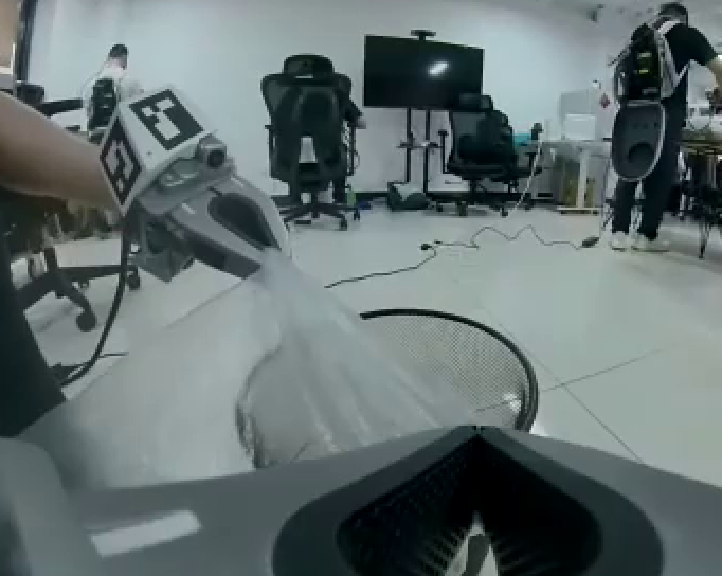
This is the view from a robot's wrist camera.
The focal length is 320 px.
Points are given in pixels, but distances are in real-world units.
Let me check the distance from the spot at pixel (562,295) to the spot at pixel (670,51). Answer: 154.5 centimetres
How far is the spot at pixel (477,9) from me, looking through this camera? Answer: 285.8 centimetres
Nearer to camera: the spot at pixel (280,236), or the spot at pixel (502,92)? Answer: the spot at pixel (280,236)
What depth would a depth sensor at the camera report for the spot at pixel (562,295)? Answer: 96.2 centimetres
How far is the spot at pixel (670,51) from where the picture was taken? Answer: 89.0 centimetres
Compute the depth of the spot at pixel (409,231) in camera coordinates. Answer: 206.3 centimetres
